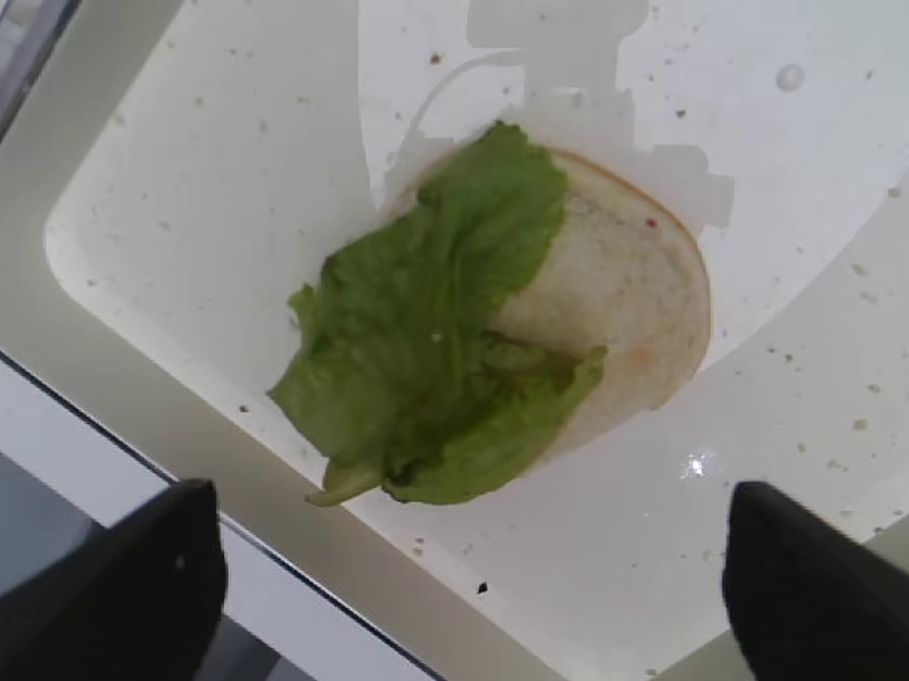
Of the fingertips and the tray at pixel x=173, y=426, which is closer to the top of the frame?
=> the tray at pixel x=173, y=426
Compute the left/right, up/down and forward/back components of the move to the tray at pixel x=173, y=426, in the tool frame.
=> left 3 in, then down 1 in, then forward 3 in
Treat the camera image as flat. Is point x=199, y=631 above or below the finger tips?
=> below
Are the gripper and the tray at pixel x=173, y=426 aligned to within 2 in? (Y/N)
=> N
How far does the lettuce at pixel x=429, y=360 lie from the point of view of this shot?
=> 7 in
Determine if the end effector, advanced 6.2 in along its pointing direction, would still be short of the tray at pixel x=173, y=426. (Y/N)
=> N
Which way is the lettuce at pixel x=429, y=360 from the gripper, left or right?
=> left
